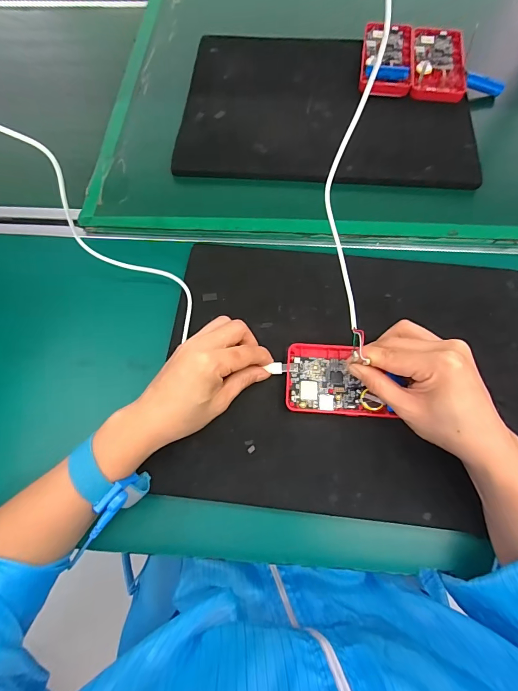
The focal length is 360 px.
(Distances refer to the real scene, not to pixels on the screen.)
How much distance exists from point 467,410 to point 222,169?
1.149ft

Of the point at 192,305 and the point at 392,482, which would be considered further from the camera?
the point at 192,305

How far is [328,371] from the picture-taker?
0.326 metres

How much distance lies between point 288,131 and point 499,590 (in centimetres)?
47.1

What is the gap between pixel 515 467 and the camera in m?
0.242

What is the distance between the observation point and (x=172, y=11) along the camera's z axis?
0.524 m

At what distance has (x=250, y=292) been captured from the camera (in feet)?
1.204

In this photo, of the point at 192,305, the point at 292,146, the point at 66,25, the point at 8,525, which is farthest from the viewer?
the point at 66,25

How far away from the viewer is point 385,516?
295 mm

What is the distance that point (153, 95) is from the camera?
1.524 feet

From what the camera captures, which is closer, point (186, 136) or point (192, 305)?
point (192, 305)

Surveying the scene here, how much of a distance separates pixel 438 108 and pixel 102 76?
48.8 centimetres

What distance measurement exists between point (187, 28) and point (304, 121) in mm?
270

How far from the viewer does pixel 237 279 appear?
1.220 feet

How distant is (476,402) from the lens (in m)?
0.242

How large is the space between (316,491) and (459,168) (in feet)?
1.227

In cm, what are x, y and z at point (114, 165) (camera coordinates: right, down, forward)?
(-17.0, -21.3, 41.7)

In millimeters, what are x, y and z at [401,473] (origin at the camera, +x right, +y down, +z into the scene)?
(122, 109, 305)

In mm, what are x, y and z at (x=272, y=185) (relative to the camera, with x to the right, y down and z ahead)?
(16, -185, 407)

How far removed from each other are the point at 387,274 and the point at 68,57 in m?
0.594

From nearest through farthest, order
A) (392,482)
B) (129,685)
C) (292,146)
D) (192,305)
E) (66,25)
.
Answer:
(129,685), (392,482), (192,305), (292,146), (66,25)

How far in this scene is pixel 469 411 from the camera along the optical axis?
240mm
